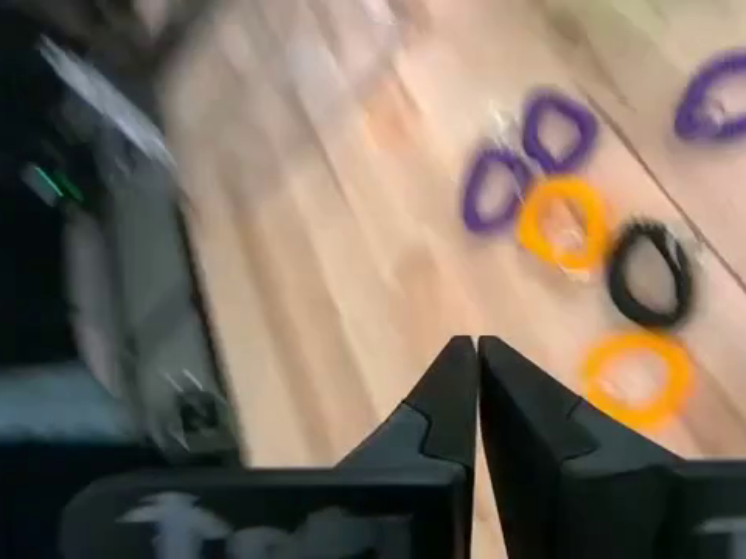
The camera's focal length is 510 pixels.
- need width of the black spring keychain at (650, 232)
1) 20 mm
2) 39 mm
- 2
